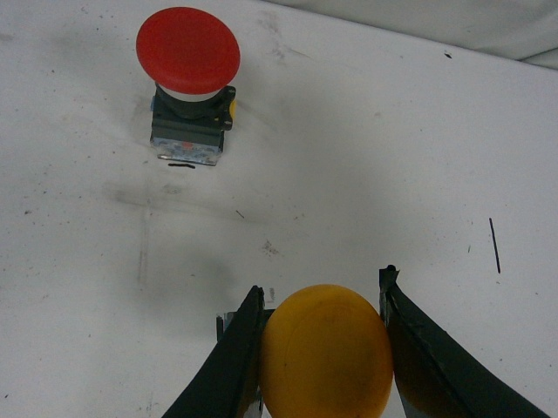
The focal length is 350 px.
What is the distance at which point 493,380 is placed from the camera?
6.4 cm

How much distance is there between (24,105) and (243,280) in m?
0.151

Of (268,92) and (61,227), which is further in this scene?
(268,92)

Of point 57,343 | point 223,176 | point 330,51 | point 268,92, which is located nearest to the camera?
point 57,343

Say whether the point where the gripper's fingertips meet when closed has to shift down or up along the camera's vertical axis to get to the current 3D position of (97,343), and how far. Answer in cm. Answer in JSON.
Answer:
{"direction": "down", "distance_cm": 3.9}

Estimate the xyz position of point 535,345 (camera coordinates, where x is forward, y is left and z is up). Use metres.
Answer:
(0.219, -0.163, -0.084)

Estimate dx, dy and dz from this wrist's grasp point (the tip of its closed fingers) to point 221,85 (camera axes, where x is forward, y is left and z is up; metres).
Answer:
(0.033, 0.030, 0.072)

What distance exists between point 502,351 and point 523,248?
0.073 meters

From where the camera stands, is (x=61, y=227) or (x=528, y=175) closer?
(x=61, y=227)

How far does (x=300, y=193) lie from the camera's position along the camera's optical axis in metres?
0.209

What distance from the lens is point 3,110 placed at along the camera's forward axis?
0.182 m

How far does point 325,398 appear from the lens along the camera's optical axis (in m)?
0.077

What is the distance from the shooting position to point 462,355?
69 millimetres

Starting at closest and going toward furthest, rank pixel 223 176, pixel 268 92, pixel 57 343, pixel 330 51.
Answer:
pixel 57 343 → pixel 223 176 → pixel 268 92 → pixel 330 51

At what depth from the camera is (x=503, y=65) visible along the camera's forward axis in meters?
0.287

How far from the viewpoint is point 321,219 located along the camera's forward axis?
0.679ft

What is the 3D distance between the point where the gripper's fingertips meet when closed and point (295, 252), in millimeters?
97

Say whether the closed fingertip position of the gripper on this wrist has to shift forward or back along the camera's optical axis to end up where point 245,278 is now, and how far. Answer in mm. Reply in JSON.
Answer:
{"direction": "forward", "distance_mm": 86}

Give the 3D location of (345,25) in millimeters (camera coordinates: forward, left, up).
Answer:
(256, -49, 140)

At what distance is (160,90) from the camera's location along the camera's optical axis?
147 millimetres

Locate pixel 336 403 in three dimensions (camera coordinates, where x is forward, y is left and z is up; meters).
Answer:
(0.077, -0.013, -0.042)

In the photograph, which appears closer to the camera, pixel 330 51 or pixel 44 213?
pixel 44 213

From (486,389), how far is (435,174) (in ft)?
0.647

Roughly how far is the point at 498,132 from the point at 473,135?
0.079ft

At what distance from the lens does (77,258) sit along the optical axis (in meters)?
0.170

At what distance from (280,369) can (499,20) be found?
293mm
